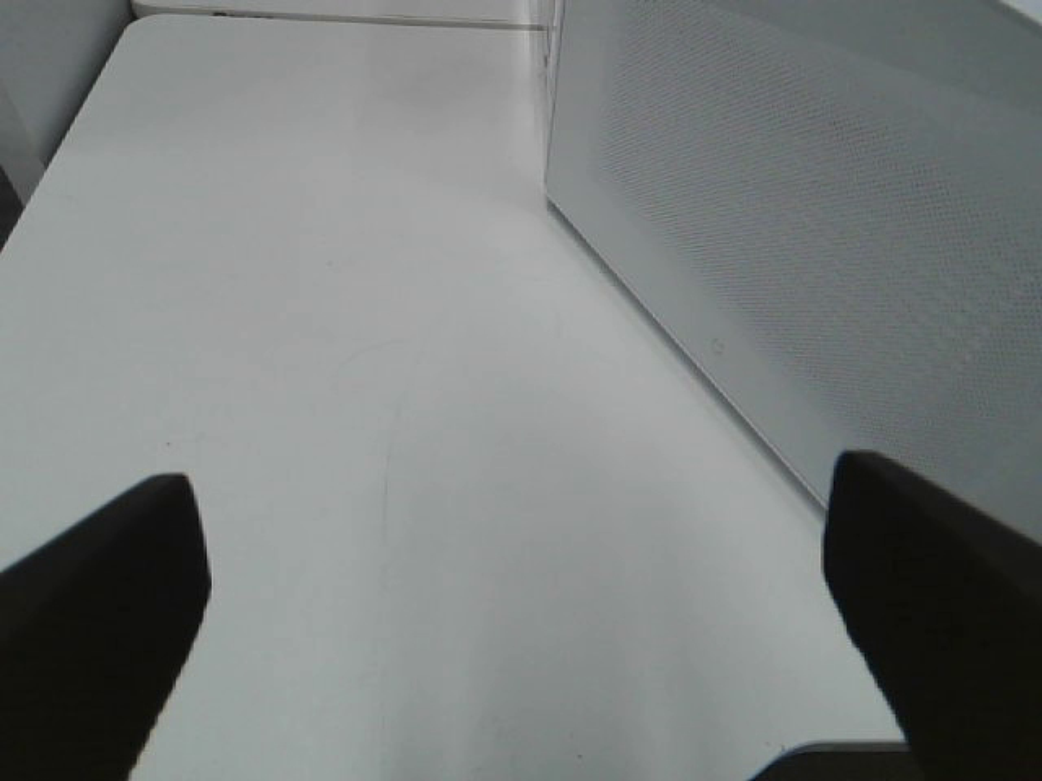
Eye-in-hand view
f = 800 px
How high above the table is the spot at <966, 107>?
Measured up from the table, the spot at <966, 107> is at 8 inches.

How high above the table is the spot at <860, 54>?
The spot at <860, 54> is 8 inches above the table.

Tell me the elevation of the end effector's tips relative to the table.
The tool tip's height over the table is 10 inches.

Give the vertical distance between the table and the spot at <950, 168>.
Relative to the table, the height of the spot at <950, 168> is 7 inches.

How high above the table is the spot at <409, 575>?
Relative to the table, the height of the spot at <409, 575> is 0 inches.

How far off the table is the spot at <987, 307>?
Measured up from the table, the spot at <987, 307> is at 6 inches.

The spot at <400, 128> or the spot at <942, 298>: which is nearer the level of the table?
Of the spot at <400, 128> and the spot at <942, 298>, the spot at <400, 128> is lower.

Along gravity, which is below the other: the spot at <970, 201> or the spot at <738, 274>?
The one that's lower is the spot at <738, 274>.

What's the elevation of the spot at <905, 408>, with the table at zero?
The spot at <905, 408> is 4 inches above the table.

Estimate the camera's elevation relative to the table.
The lens's height over the table is 14 inches.

